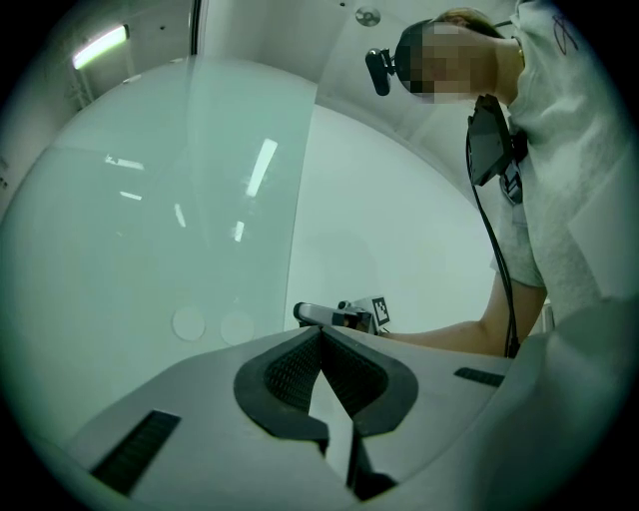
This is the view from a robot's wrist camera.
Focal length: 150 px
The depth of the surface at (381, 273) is 510 mm.
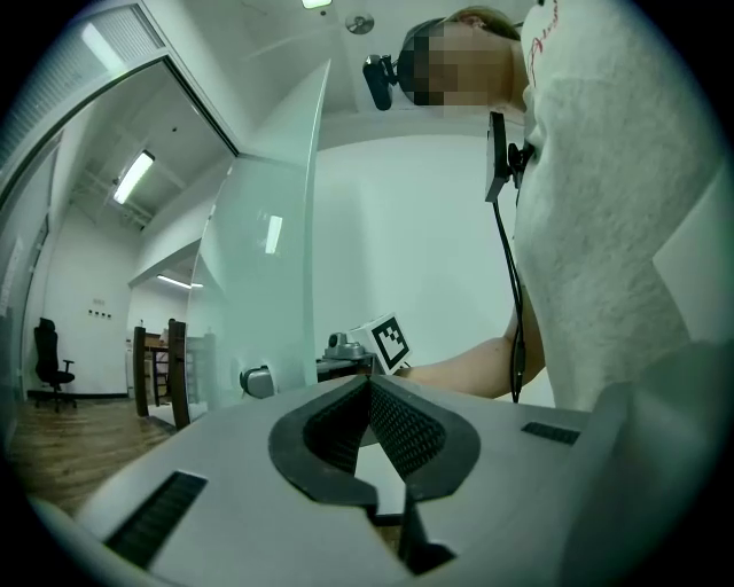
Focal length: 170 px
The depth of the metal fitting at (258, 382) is 127 mm.
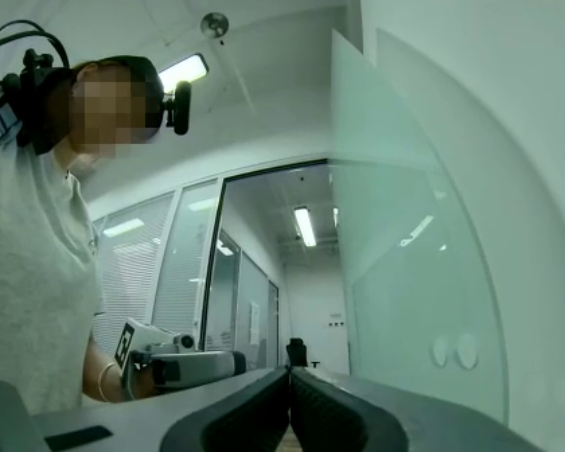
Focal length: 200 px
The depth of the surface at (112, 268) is 1538 mm.
